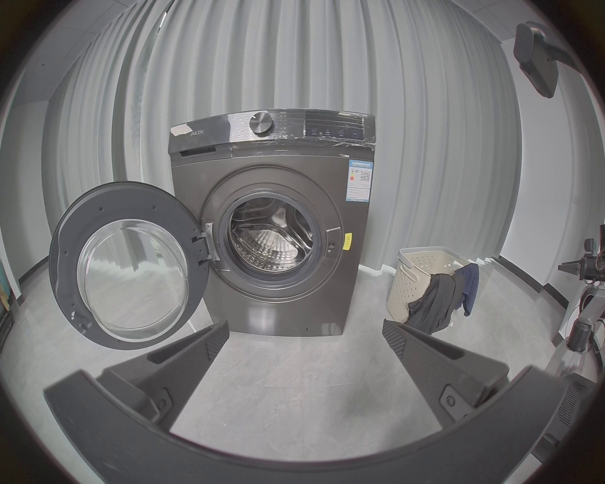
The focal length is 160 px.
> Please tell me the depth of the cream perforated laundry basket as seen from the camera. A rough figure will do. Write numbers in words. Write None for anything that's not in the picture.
Fifty-eight centimetres
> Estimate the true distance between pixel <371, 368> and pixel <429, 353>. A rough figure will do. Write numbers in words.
Sixty-nine centimetres
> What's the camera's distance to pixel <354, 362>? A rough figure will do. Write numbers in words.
Fifty-six centimetres
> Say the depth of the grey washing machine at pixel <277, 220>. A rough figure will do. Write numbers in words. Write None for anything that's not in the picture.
Seventy-five centimetres
